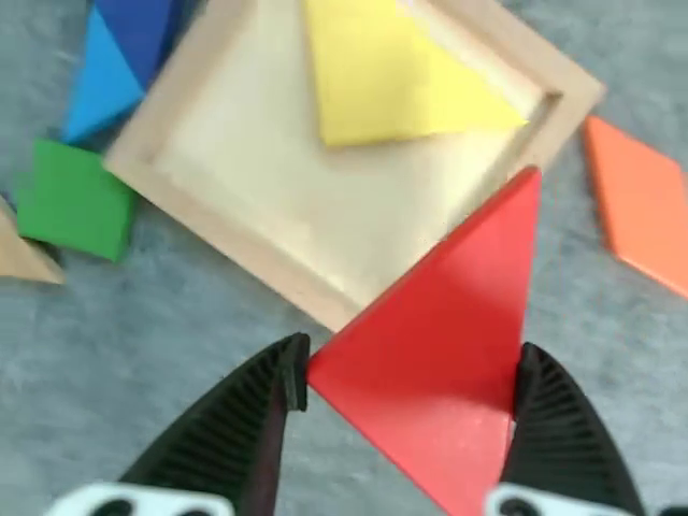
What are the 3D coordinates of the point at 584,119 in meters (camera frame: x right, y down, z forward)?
(0.079, -0.048, 0.168)

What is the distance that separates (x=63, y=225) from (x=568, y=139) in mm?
181

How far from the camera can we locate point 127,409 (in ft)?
0.62

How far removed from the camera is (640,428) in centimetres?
18.1

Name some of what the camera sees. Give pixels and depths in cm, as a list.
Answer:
- red triangle (441,344): 10.8 cm

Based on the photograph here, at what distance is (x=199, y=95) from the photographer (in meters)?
0.17

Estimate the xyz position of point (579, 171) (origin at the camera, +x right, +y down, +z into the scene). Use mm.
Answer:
(79, -31, 171)

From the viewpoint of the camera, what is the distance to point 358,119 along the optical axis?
0.16 meters

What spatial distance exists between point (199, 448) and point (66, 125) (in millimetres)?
139

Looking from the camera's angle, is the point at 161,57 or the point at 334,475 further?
the point at 334,475

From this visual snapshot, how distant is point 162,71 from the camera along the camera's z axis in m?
0.17

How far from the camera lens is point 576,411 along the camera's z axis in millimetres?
95

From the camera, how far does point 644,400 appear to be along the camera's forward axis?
179 mm

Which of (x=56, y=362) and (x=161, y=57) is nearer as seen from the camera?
(x=161, y=57)

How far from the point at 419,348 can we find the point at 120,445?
0.14 m

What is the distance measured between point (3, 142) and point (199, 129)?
7.5 centimetres

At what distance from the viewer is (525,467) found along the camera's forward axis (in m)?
0.08
